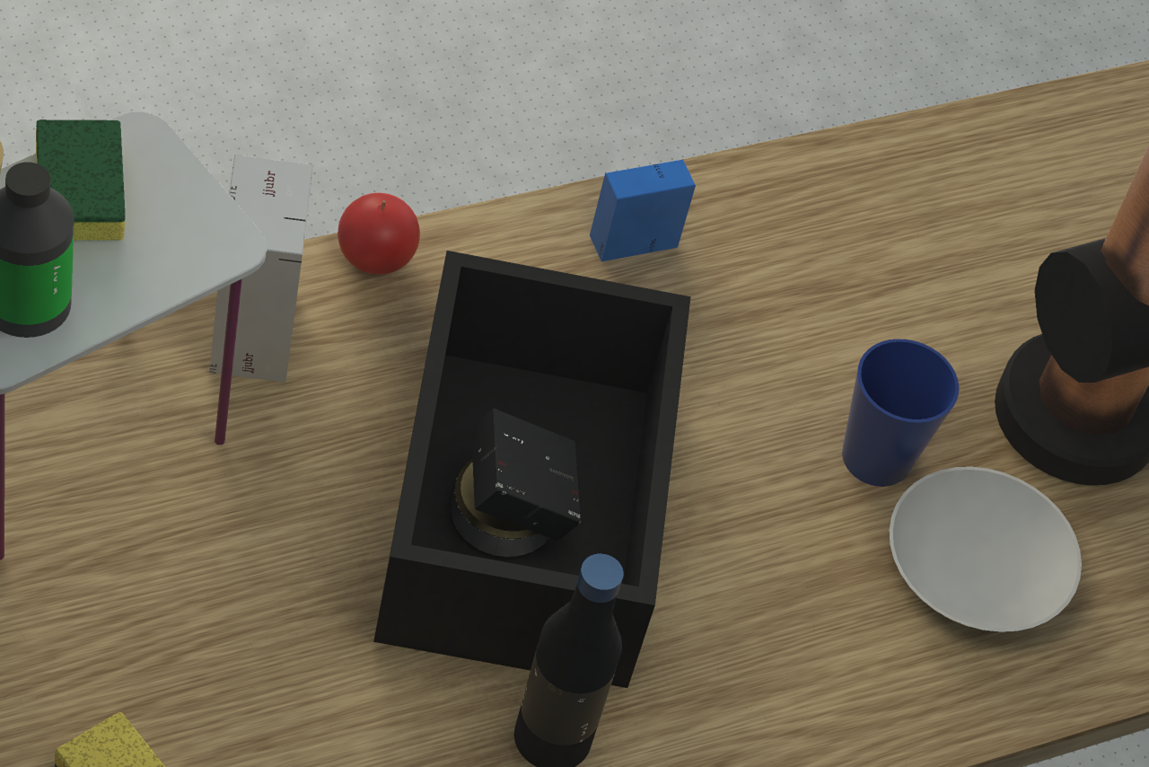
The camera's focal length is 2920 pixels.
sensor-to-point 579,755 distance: 220 centimeters
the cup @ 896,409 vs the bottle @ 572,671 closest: the bottle
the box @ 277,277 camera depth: 228 centimeters
